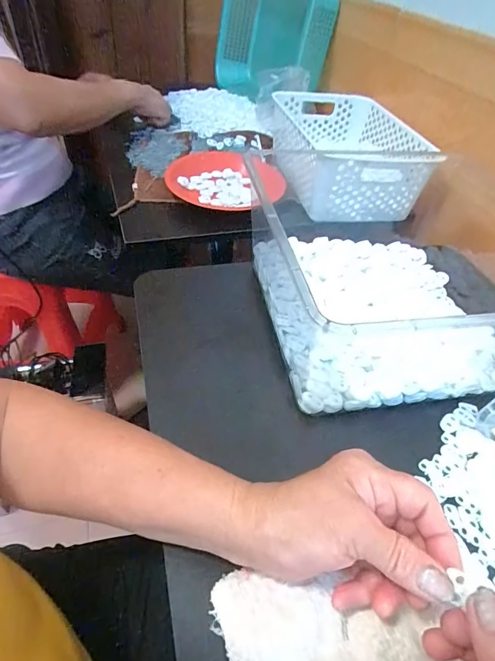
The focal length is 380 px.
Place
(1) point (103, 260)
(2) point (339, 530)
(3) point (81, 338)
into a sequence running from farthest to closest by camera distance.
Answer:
(3) point (81, 338)
(1) point (103, 260)
(2) point (339, 530)

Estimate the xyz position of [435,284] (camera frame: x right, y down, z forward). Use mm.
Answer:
(250, -62, 511)

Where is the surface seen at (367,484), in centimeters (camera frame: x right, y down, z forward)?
(7.1, 9.1, 22.8)

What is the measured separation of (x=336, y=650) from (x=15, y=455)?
0.249 m

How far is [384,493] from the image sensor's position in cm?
22.9

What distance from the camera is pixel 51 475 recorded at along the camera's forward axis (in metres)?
0.272

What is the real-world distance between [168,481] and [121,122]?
734mm

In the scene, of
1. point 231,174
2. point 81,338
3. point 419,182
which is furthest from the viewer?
point 81,338

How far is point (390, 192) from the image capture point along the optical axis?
1.961 feet

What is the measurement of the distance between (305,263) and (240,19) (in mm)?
892

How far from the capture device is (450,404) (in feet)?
1.283

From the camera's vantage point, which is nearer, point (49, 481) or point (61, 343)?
point (49, 481)

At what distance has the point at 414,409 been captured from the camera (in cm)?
38.6

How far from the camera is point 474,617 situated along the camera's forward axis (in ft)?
0.653

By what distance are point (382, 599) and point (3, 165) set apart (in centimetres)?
84.8

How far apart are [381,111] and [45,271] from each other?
2.541ft

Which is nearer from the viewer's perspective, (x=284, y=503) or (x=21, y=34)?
(x=284, y=503)

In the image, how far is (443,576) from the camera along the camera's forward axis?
0.685 feet

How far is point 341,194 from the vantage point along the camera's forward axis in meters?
0.581

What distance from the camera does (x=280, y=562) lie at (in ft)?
0.722

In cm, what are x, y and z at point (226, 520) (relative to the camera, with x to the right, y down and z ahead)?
(-1.3, 11.5, 23.4)

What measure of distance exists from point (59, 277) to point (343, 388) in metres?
0.736

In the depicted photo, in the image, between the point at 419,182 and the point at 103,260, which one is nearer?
the point at 419,182
